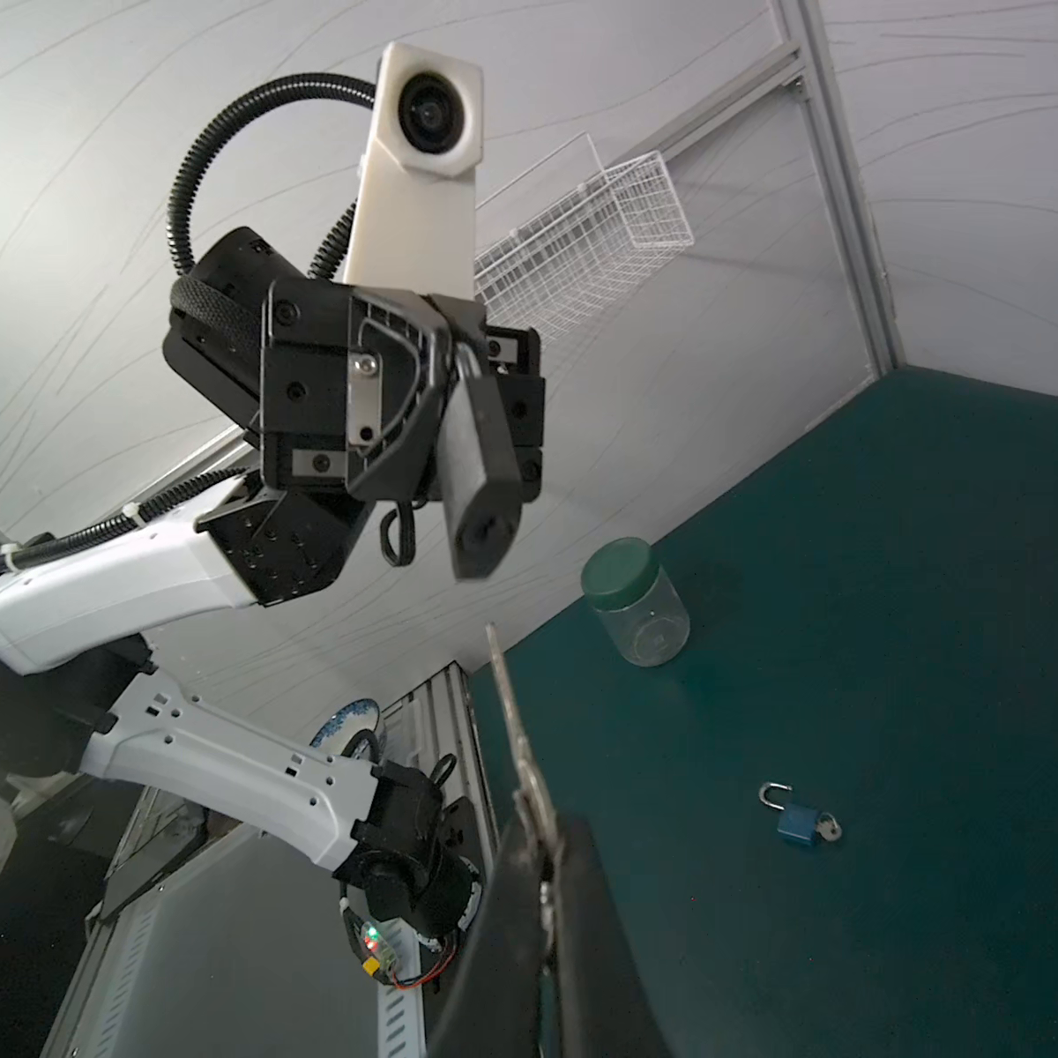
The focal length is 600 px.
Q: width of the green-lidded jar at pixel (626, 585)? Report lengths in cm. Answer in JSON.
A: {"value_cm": 8.0}
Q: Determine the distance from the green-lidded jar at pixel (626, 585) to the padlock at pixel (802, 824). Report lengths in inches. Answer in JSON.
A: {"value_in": 9.2}
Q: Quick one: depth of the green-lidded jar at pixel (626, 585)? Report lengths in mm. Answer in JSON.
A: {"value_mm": 584}
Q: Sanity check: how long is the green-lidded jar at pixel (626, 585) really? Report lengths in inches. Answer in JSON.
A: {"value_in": 5.2}
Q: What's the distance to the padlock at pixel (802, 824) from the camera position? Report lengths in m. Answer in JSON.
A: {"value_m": 0.436}
